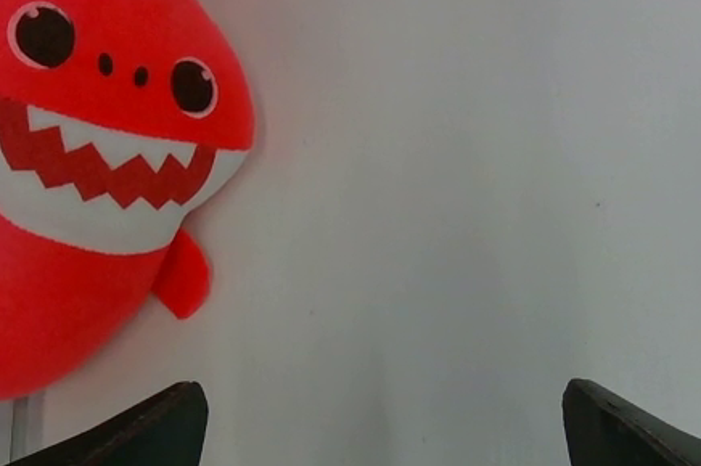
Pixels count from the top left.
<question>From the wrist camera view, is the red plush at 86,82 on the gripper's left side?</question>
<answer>Yes</answer>
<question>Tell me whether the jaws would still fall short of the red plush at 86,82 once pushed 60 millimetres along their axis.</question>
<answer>Yes</answer>
